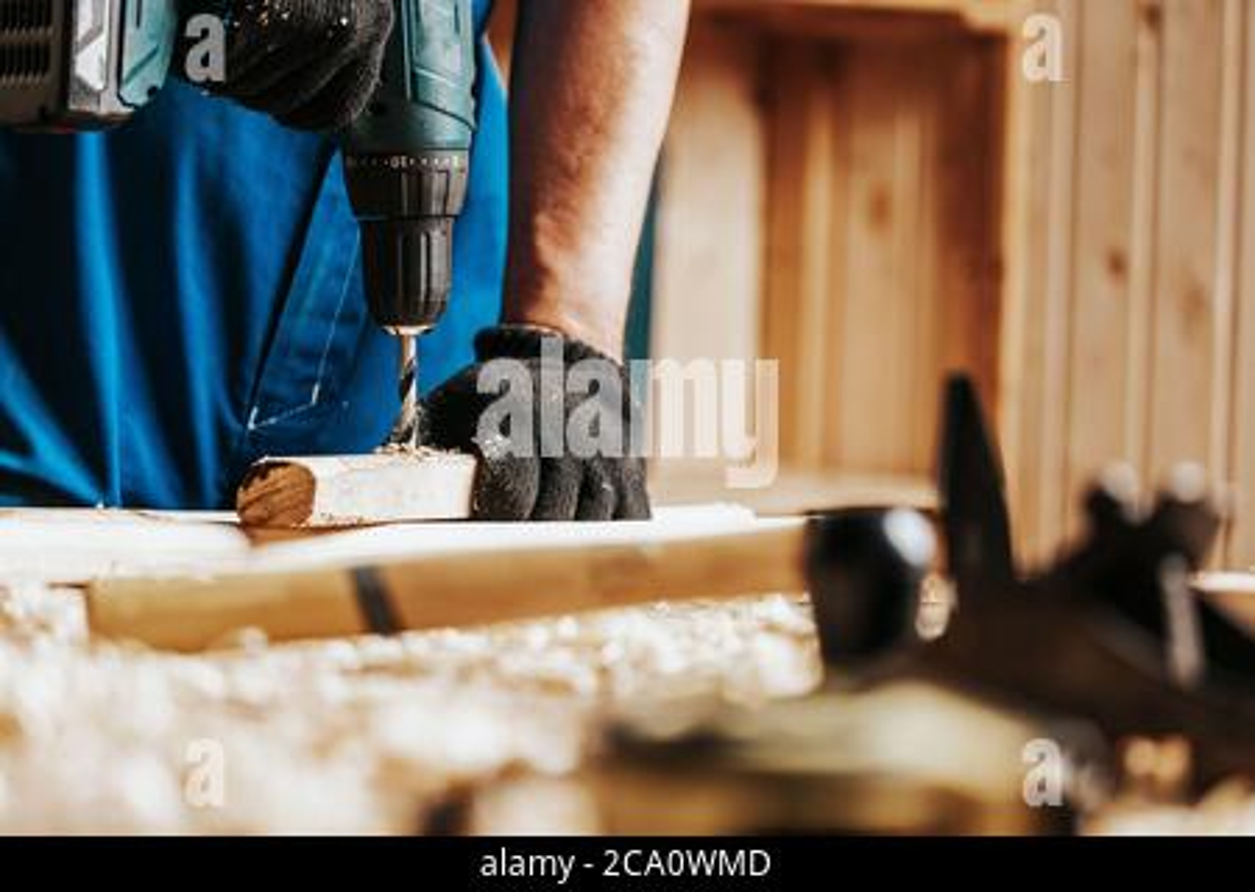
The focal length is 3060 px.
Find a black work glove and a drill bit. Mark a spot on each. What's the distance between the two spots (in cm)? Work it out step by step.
Black work glove: pixel (542, 430), depth ~ 164.8 cm
Drill bit: pixel (408, 400), depth ~ 170.3 cm
Gap in the image plane ~ 7.8 cm
Depth gap = 170.3 - 164.8 = 5.5 cm
Straight-line distance = sqrt(gap in the image plane**2 + depth gap**2) = sqrt(7.8**2 + 5.5**2) = 9.5 cm
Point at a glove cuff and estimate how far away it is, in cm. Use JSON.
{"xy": [534, 344], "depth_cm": 174.5}
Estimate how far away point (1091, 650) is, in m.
1.01
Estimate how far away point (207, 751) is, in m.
1.06
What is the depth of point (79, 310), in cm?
190.4
